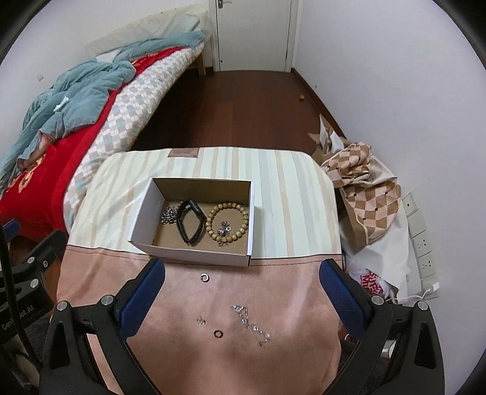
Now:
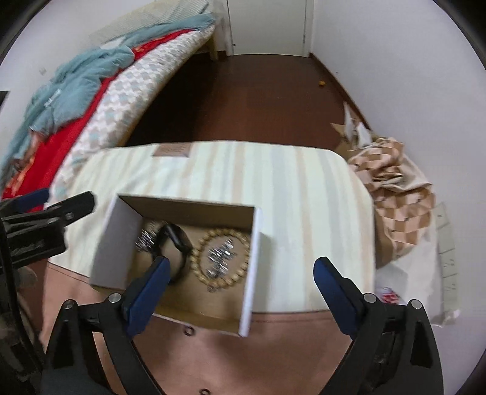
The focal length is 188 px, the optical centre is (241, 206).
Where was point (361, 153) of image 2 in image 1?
[333, 156]
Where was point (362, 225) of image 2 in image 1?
[325, 200]
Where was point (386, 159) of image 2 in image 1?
[354, 159]
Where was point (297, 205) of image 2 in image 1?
[277, 188]
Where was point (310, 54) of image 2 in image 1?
[291, 69]
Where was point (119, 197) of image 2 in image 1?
[152, 178]
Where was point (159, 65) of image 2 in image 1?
[159, 82]
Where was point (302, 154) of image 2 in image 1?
[279, 153]
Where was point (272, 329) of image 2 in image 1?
[266, 270]
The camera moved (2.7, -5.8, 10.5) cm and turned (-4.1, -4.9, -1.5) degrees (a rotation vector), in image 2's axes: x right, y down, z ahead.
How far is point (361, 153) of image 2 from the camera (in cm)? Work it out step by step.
In image 1: (333, 156)
Lens distortion: too large to triangulate
Estimated depth ≈ 53.5 cm
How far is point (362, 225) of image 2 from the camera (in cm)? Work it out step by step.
In image 1: (325, 200)
Lens distortion: too large to triangulate
Estimated depth ≈ 22.3 cm
